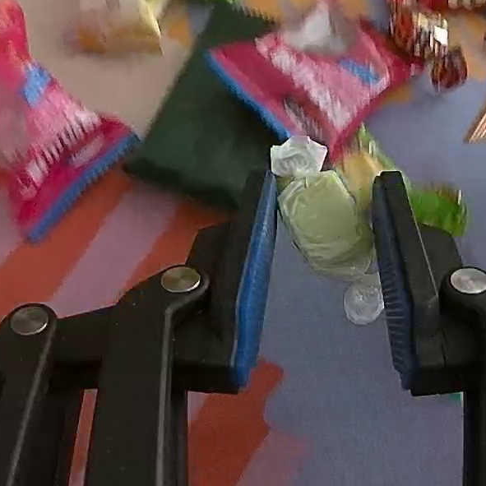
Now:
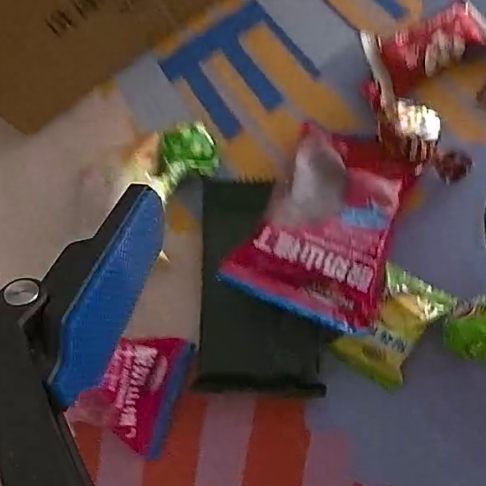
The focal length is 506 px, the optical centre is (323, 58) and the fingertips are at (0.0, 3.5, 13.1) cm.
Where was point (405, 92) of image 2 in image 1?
[425, 5]
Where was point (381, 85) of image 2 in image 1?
out of view
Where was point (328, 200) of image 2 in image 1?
[335, 45]
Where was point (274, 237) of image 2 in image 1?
[275, 47]
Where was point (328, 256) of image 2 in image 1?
[317, 83]
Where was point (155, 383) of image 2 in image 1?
[81, 157]
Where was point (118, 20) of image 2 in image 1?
out of view
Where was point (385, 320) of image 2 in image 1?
[345, 167]
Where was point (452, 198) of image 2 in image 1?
[438, 103]
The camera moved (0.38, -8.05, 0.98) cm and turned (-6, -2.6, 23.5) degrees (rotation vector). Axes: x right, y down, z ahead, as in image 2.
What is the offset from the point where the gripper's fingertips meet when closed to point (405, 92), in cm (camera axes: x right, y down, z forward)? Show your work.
Match in image 1: (425, 5)
Lens distortion: small
With the camera's turn undone = (425, 5) rotated by (6, 2.6, -23.5) degrees = (409, -91)
Disparity in y = -91 - 92 = -183 px
Pixels from centre = -91 - 58 = -149 px
Depth = (focal length * move down - pixels from centre * move ahead) / disparity = (506 * (-8.05) - (-149) * 0.98) / (-183) = (-4073.3 - (-146.02)) / (-183) = -3927.28 / (-183) = 21.5 cm
Right of the camera = (x - centre x) * depth / focal length = (405 - 323) * 21.5 / 506 = 3.5 cm
Down from the camera = (y - centre y) * depth / focal length = (92 - 58) * 21.5 / 506 = 1.4 cm
Offset = (right, down, depth) - fingertips = (3.5, 1.4, 21.5) - (0.0, 3.5, 13.1) = (3.5, -2.1, 8.4) cm
Would closing now pinch that exact spot? no
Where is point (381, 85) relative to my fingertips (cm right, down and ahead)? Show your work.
Match in image 1: out of view, so can't triangulate
Estimated depth ≈ 21.1 cm
Right of the camera = (x - centre x) * depth / focal length = (381 - 323) * 21.1 / 506 = 2.4 cm
Down from the camera = (y - centre y) * depth / focal length = (85 - 58) * 21.1 / 506 = 1.1 cm
Offset = (right, down, depth) - fingertips = (2.4, 1.1, 21.1) - (0.0, 3.5, 13.1) = (2.4, -2.4, 8.0) cm
Would closing now pinch that exact spot? no
